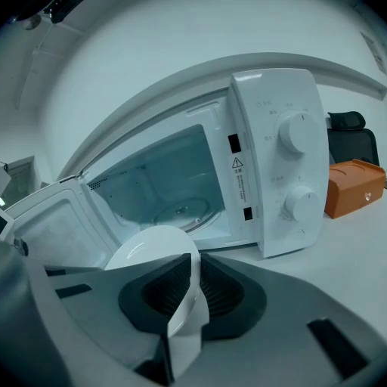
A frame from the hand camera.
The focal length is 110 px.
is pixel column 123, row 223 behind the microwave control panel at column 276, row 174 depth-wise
yes
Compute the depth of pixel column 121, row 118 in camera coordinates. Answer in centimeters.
about 14.1 cm
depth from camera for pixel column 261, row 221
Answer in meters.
about 0.135 m
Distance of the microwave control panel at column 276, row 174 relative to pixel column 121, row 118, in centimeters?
about 22.1 cm
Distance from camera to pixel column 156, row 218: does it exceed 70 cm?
no
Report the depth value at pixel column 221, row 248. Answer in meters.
about 0.220 m
